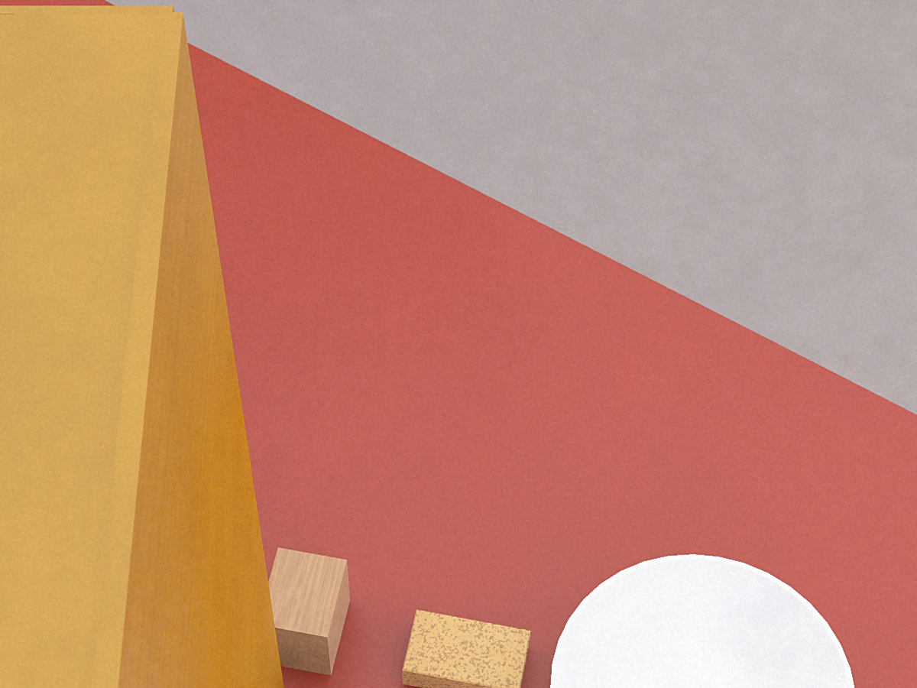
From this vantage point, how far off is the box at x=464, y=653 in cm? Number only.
107.6
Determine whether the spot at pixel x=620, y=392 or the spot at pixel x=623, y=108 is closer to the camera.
spot at pixel x=620, y=392
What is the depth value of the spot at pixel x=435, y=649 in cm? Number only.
107.7
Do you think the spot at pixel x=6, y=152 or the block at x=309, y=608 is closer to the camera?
spot at pixel x=6, y=152
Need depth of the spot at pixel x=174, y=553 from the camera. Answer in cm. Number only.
59.3
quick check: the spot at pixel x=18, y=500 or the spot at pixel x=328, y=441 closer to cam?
spot at pixel x=18, y=500
